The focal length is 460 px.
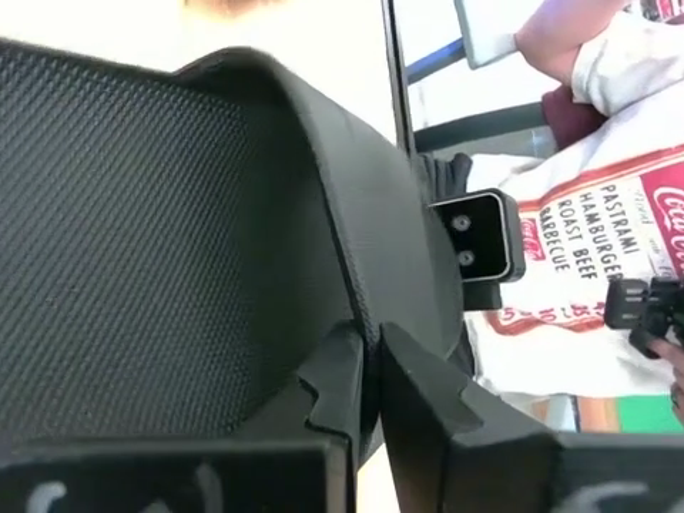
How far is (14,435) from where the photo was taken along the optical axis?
0.092 metres

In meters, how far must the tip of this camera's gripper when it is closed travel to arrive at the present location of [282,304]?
0.037

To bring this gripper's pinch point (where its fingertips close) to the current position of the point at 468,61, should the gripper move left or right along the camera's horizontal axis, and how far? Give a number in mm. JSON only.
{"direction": "right", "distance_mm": 148}

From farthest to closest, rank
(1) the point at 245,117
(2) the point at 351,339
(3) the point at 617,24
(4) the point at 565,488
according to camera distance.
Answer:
(3) the point at 617,24 > (1) the point at 245,117 > (2) the point at 351,339 > (4) the point at 565,488

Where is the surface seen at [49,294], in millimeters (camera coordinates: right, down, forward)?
(-66, 8, 100)

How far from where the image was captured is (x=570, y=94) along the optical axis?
2.341ft

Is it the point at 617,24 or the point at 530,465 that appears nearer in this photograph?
the point at 530,465

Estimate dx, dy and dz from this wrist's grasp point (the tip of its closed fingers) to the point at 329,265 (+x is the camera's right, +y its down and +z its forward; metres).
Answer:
(-0.009, -0.017, 0.035)

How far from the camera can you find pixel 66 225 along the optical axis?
0.103 metres

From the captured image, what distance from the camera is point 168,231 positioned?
0.396 ft

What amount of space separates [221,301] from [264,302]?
13 millimetres

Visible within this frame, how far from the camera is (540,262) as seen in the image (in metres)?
0.593

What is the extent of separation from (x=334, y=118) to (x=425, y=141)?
2.535 feet

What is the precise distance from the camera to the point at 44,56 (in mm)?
100

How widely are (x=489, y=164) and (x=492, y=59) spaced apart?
0.499 ft

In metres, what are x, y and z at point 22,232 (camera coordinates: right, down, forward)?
(-0.070, -0.005, 0.097)

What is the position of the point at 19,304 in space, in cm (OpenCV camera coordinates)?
(-7.0, 1.0, 9.6)

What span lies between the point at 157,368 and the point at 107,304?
0.066 feet

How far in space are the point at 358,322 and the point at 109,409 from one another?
0.204 ft

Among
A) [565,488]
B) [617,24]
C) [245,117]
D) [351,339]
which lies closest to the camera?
[565,488]

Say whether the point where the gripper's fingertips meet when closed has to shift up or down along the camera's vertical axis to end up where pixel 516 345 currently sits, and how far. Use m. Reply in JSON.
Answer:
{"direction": "down", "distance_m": 0.098}

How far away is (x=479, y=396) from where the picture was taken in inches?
2.73

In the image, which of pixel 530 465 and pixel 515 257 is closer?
pixel 530 465

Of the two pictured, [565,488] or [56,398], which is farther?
[56,398]

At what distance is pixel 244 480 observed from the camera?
0.035 meters

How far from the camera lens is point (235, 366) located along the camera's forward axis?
0.128 metres

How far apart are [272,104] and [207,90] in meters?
0.019
